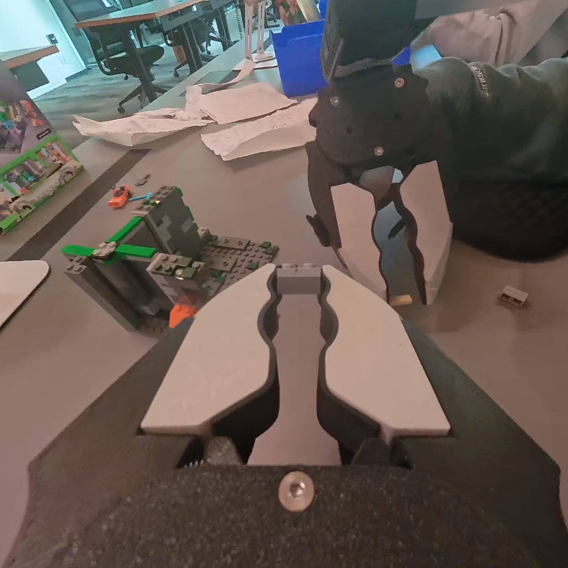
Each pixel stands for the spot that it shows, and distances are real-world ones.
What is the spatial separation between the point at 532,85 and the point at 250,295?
0.31m

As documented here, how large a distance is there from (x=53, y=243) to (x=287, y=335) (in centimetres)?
33.8

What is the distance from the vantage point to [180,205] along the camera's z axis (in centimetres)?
28.3

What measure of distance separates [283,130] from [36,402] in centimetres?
42.1

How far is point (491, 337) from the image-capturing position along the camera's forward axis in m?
0.20

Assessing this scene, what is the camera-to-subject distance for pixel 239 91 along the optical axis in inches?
28.71

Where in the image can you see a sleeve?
(538, 111)

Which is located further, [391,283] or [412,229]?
[391,283]

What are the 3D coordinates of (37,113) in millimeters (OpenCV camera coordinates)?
(-367, -256, 468)

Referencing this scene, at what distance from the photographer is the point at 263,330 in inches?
3.63

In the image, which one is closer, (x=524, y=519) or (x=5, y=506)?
(x=524, y=519)

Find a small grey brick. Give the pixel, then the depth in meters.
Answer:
(299, 280), 0.107 meters

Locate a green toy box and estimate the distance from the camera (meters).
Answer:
(2, 167), 0.419 meters

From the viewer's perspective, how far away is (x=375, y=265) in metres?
0.19

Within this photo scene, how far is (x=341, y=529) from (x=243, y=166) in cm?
46.3

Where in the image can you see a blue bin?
[300, 58]

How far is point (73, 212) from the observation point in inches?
17.01

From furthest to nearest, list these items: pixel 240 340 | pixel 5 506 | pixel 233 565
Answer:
pixel 5 506, pixel 240 340, pixel 233 565

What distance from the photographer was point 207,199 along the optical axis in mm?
397

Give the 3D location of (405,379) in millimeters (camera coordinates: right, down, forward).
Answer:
(31, 24, 72)

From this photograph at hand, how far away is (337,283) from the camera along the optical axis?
0.362 ft
